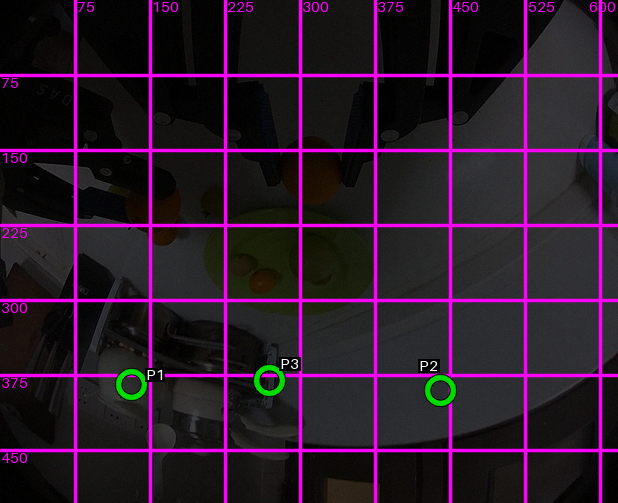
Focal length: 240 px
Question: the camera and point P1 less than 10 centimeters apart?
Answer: No

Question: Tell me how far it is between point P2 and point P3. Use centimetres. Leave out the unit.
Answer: 36.9

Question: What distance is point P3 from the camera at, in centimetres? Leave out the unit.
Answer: 46.5

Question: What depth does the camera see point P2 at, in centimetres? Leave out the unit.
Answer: 24.6

